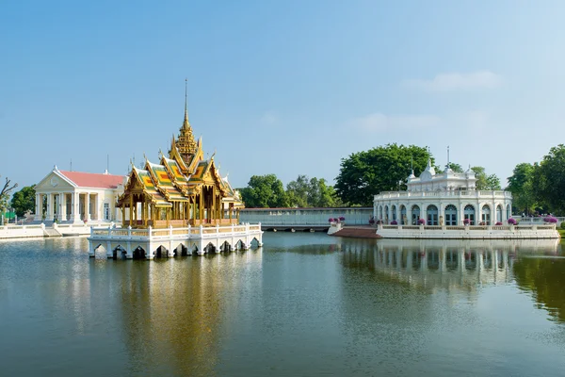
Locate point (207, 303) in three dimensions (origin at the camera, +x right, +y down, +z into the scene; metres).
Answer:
(-2.62, 4.04, 16.20)

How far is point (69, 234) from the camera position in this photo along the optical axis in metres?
50.4

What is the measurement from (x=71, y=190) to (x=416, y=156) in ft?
157

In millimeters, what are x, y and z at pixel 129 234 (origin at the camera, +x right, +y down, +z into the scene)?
(-9328, 2784, 28172)

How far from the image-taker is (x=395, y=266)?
85.3 feet

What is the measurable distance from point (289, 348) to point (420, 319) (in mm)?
4805

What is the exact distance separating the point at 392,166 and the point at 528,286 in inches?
1751

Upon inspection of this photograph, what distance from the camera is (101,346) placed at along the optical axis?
11.8 meters

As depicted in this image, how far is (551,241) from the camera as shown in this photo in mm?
40594

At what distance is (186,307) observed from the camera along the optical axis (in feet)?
51.3

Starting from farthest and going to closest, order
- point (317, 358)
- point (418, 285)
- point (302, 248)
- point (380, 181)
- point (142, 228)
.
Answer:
1. point (380, 181)
2. point (302, 248)
3. point (142, 228)
4. point (418, 285)
5. point (317, 358)

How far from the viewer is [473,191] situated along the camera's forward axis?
157ft

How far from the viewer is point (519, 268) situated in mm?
25031

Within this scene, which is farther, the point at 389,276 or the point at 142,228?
the point at 142,228

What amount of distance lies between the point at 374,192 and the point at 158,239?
41.5m

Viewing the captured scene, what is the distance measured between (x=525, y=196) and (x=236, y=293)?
65853 millimetres

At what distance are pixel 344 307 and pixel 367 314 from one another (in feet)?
3.60

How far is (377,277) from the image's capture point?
22.0 m

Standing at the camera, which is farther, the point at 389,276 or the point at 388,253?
the point at 388,253

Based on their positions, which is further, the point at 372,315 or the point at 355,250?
the point at 355,250

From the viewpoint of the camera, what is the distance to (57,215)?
64500mm

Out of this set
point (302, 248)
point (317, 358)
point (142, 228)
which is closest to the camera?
point (317, 358)

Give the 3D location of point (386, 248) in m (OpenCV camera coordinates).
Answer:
(8.14, 4.68, 36.16)
